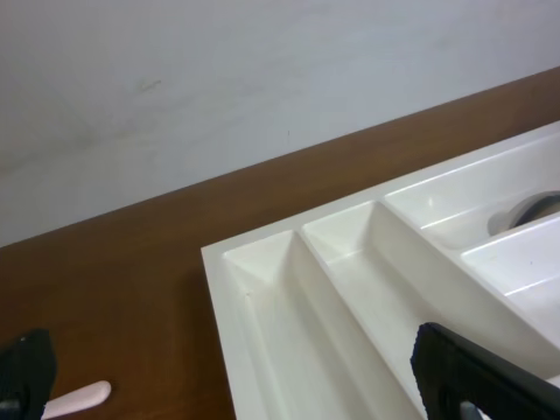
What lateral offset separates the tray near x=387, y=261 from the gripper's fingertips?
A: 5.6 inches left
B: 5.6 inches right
B
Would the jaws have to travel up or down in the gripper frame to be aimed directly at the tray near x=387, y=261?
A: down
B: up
A
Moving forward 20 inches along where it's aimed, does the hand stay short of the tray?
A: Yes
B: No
B
